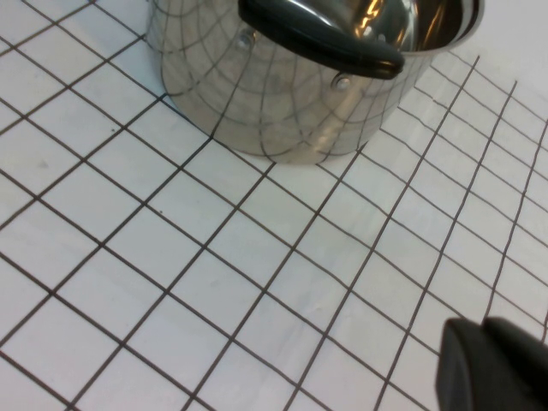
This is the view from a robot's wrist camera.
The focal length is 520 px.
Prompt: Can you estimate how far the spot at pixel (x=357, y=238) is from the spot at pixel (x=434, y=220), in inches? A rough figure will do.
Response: 3 inches

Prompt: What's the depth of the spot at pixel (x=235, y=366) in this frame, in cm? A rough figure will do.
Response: 31 centimetres

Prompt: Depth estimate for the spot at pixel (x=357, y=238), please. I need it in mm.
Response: 383 millimetres

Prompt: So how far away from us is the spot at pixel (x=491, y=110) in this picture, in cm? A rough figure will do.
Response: 52 centimetres

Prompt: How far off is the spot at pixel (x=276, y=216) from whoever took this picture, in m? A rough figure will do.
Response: 0.37 metres

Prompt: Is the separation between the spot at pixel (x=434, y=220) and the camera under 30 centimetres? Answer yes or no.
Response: No

